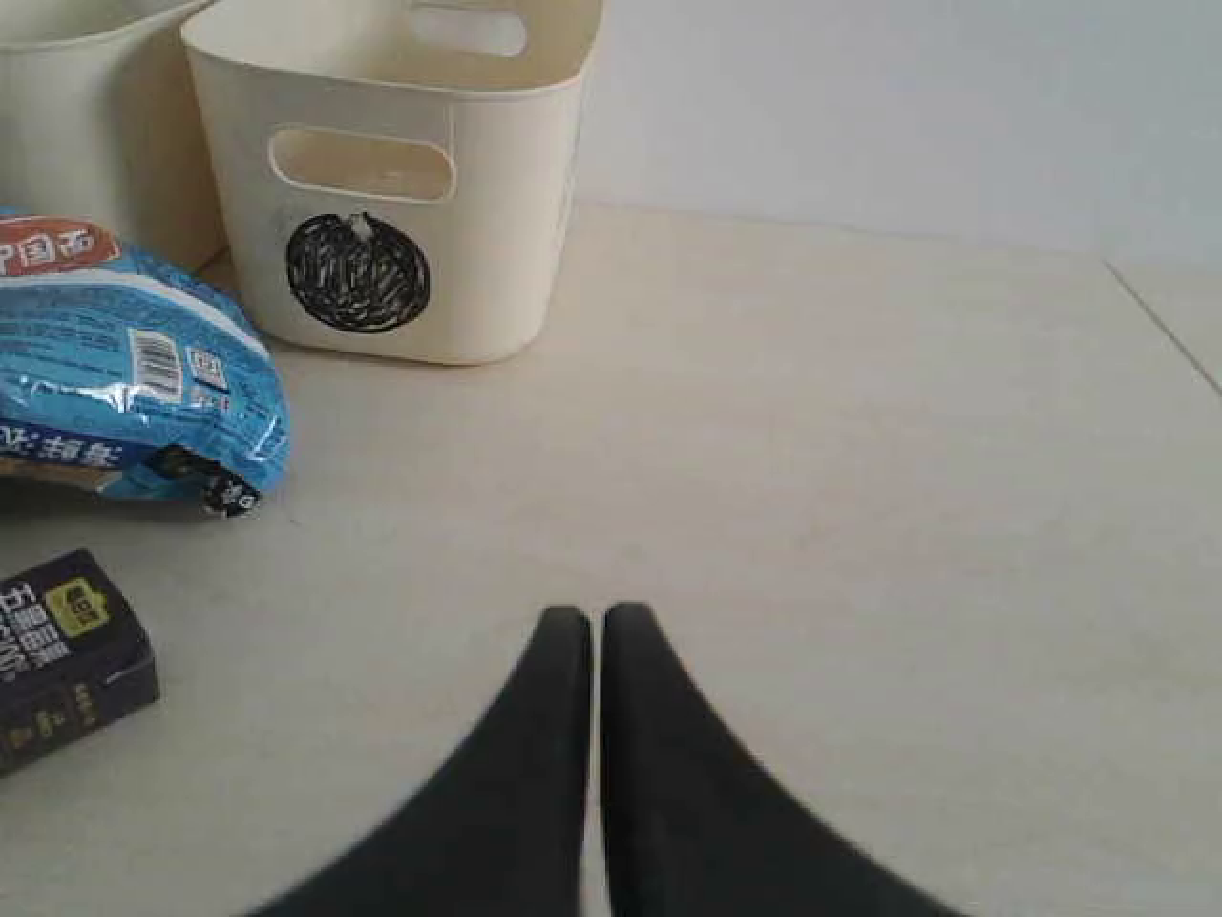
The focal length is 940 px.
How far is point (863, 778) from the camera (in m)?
0.31
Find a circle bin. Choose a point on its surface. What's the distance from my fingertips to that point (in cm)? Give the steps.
Where the fingertips would meet: pixel (604, 668), depth ~ 12.0 cm
Circle bin: pixel (392, 138), depth ~ 39.8 cm
Ahead = object depth - fingertip depth = 39.8 - 12.0 = 27.8 cm
Right of the fingertips ~ -9.0 cm
Down from the fingertips ~ -15.0 cm
Total distance = sqrt(ahead**2 + right**2 + down**2) = sqrt(27.8**2 + (-9.0)**2 + (-15.0)**2) = 32.8 cm
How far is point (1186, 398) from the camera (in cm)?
53.3
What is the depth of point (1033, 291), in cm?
62.6
